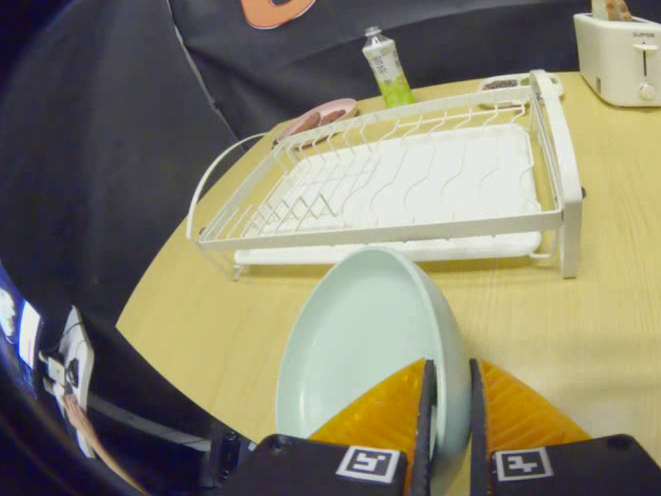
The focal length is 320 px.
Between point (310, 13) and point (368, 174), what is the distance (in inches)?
26.31

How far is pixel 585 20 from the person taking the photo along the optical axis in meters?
0.257

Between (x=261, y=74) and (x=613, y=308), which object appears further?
(x=261, y=74)

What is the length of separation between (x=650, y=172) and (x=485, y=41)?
1.897 feet

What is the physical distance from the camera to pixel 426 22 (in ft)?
1.897

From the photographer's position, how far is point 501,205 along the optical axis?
11.29 inches

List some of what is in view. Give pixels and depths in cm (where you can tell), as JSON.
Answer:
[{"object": "pale green plate", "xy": [362, 338]}, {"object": "bench", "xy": [658, 319], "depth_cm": 13.6}, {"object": "dish rack", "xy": [398, 188], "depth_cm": 39.5}]

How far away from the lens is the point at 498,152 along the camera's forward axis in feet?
1.155

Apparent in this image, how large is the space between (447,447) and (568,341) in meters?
0.156

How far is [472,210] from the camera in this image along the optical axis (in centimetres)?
30.3

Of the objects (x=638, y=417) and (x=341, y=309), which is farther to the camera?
(x=341, y=309)

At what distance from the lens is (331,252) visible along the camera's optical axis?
0.315 metres

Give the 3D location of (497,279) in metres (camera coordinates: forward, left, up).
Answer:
(0.243, -0.137, -0.031)

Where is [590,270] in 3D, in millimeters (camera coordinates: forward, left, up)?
(198, -205, -23)

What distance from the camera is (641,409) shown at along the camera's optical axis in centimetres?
10.5

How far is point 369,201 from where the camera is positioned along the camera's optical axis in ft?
1.317

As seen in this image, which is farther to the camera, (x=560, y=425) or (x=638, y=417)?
(x=638, y=417)

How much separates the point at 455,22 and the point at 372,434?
85.3 cm
